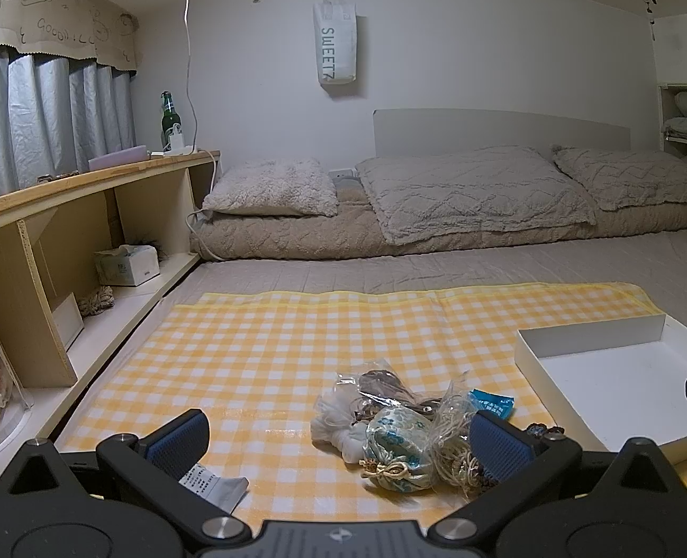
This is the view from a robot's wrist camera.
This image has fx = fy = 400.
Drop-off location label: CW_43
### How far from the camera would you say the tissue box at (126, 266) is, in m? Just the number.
0.844

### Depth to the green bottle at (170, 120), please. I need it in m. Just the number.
1.231

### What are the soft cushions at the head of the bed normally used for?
They are normally used to rest your head on while lying down.

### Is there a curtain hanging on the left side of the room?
Yes, a greyish-blue curtain hangs on the left side.

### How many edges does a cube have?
A cube has twelve edges.

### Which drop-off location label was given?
The drop-off location label is CW_43.

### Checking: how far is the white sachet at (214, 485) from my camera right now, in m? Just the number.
0.310

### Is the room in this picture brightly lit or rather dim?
The room looks rather dim, with soft indoor lighting.

